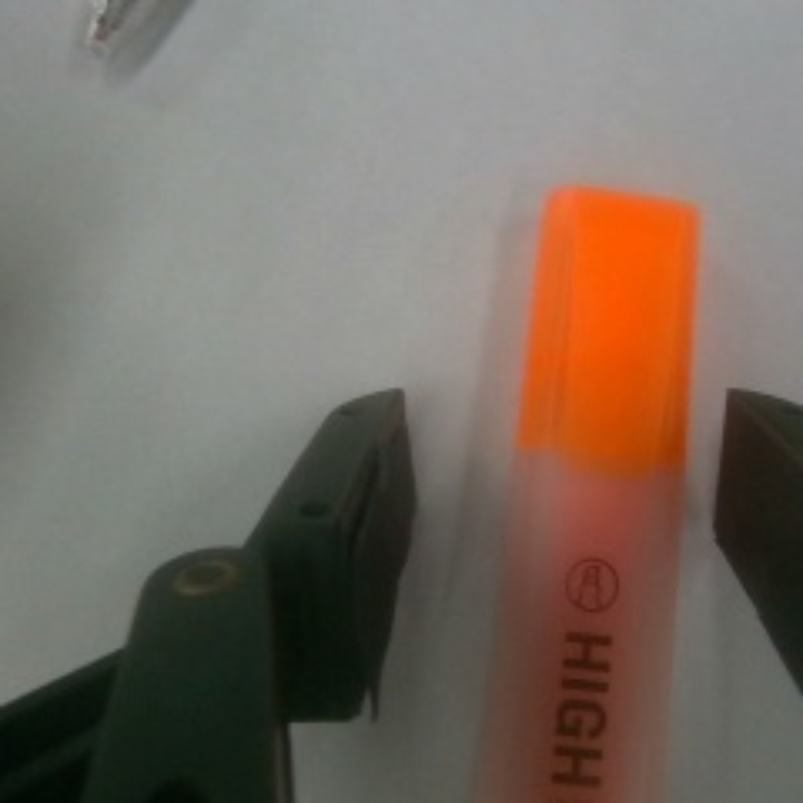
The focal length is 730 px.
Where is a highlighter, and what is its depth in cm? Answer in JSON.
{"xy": [580, 660], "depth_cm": 9.3}
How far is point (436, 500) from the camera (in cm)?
11.1
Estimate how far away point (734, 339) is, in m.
0.119
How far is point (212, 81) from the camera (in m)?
0.119
